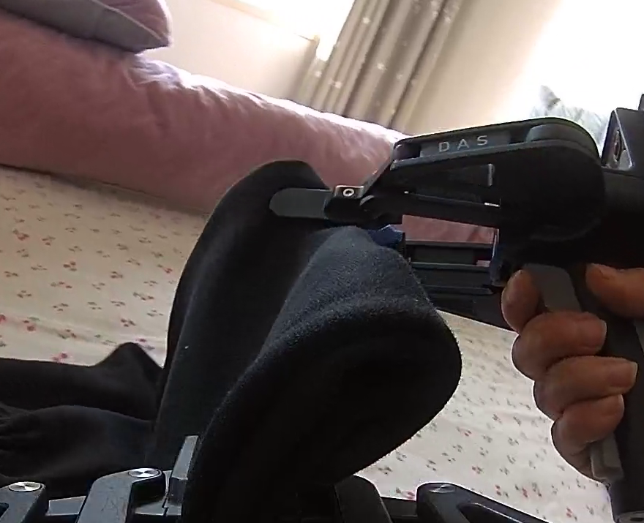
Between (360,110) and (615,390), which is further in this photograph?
(360,110)

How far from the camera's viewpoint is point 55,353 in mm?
356

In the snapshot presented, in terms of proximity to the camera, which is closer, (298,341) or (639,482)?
(298,341)

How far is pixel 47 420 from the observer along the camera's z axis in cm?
23.6

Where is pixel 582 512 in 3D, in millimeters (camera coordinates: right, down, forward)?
(282, 249, 483)

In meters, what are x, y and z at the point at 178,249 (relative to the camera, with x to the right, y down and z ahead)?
(-0.162, -0.015, 0.610)

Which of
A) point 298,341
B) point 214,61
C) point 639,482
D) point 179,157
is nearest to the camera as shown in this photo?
point 298,341

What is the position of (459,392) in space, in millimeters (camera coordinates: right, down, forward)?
(165, 149, 616)

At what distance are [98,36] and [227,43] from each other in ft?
6.258

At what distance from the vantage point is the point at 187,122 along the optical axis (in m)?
0.698

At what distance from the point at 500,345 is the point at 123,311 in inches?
24.51

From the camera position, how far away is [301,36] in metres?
2.543

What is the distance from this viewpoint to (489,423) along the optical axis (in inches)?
22.54

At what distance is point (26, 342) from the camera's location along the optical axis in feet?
1.145

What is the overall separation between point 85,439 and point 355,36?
261.2cm

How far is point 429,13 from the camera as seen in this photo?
262.6 centimetres

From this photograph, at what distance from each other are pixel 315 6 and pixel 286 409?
2730 millimetres

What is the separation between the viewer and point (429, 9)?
262.3 centimetres

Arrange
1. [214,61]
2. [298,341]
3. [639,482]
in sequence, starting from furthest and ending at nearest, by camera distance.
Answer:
1. [214,61]
2. [639,482]
3. [298,341]

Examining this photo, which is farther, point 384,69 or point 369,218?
point 384,69

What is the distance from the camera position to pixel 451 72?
274.9 cm

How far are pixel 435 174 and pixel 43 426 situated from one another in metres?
0.214

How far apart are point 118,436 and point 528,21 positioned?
2658mm
